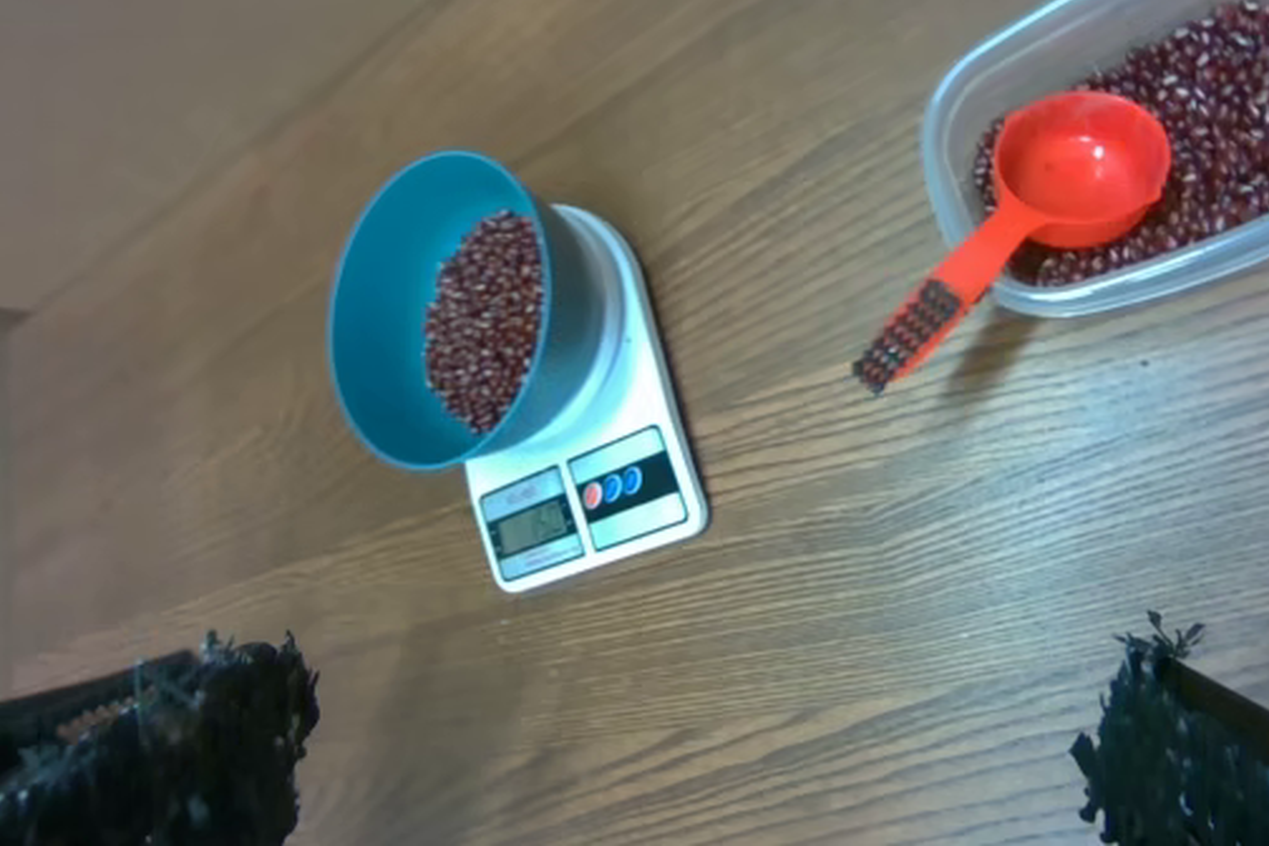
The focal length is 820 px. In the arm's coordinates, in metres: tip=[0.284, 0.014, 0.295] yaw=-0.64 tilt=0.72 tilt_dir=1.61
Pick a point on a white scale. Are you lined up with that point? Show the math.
White scale: pixel (585, 494)
Where the gripper would land, going straight down: (1050, 534)
Offset right in the image ≈ -0.247 m
Offset up in the image ≈ 0.015 m
Image right, in the arm's axes = (cos(yaw), sin(yaw)) = (cos(-0.64), sin(-0.64)) = (0.802, -0.597)
Image up, in the arm's axes = (-sin(yaw), cos(yaw)) = (0.597, 0.802)
Move = offset right × image right + offset up × image up = -0.247 × (0.802, -0.597) + 0.015 × (0.597, 0.802) = (-0.189, 0.159) m
Target = tip + move = (0.284, 0.014) + (-0.189, 0.159) = (0.095, 0.173) m
Length of the move = √((-0.189)² + 0.159²) = 0.247 m
Lined up (within 0.02 m)? 0.247 ≥ 0.02, so no
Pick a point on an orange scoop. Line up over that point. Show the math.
Orange scoop: pixel (1083, 144)
Where the gripper would land, going straight down: (1050, 534)
Offset right in the image ≈ 0.022 m
Offset up in the image ≈ 0.163 m
Image right, in the arm's axes = (cos(yaw), sin(yaw)) = (cos(-0.64), sin(-0.64)) = (0.802, -0.597)
Image up, in the arm's axes = (-sin(yaw), cos(yaw)) = (0.597, 0.802)
Move = offset right × image right + offset up × image up = 0.022 × (0.802, -0.597) + 0.163 × (0.597, 0.802) = (0.115, 0.118) m
Target = tip + move = (0.284, 0.014) + (0.115, 0.118) = (0.399, 0.132) m
Length of the move = √(0.115² + 0.118²) = 0.165 m
Lined up before the move (within 0.02 m)? 0.165 ≥ 0.02, so no
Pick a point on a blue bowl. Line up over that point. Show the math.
Blue bowl: pixel (451, 190)
Where the gripper would land, going straight down: (1050, 534)
Offset right in the image ≈ -0.299 m
Offset up in the image ≈ 0.184 m
Image right, in the arm's axes = (cos(yaw), sin(yaw)) = (cos(-0.64), sin(-0.64)) = (0.802, -0.597)
Image up, in the arm's axes = (-sin(yaw), cos(yaw)) = (0.597, 0.802)
Move = offset right × image right + offset up × image up = -0.299 × (0.802, -0.597) + 0.184 × (0.597, 0.802) = (-0.130, 0.326) m
Target = tip + move = (0.284, 0.014) + (-0.130, 0.326) = (0.154, 0.340) m
Length of the move = √((-0.130)² + 0.326²) = 0.351 m
Lined up before the move (within 0.02 m)? 0.351 ≥ 0.02, so no
